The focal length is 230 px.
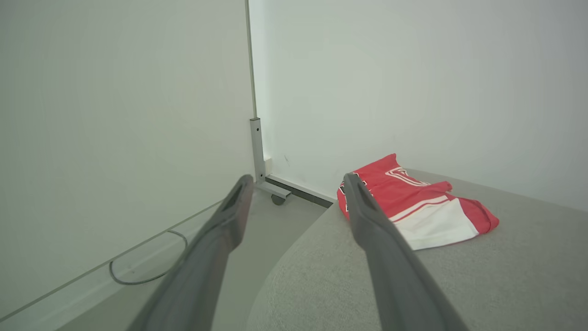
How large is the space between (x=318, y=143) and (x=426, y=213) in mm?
579

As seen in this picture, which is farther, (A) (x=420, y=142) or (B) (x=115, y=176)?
(A) (x=420, y=142)

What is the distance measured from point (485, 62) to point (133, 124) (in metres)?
0.919

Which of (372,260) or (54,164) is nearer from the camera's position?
(372,260)

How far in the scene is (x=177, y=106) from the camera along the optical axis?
66.2 cm

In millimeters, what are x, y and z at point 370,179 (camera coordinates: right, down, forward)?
(161, 11, 468)

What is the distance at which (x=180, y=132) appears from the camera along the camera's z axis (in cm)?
68.9

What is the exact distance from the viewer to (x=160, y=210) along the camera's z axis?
692mm

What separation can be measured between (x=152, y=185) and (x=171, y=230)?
19.0cm

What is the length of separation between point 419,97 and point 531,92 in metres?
0.248

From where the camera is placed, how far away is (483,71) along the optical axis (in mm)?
536

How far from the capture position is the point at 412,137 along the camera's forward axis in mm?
680

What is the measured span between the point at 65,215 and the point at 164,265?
0.307 m

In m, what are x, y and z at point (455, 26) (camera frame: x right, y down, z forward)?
(0.409, -0.376, 0.540)

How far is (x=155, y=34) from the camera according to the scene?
22.37 inches

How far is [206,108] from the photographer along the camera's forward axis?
738 millimetres

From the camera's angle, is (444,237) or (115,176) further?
(115,176)

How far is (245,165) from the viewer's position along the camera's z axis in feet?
3.113

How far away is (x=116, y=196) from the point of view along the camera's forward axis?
58.2cm

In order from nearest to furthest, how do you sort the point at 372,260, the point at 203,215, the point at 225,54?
the point at 372,260, the point at 225,54, the point at 203,215

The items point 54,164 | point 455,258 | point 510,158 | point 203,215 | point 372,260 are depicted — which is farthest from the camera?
point 203,215

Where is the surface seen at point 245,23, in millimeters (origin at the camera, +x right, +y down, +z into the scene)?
(-178, -548, 788)

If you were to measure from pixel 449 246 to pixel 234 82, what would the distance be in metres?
0.796
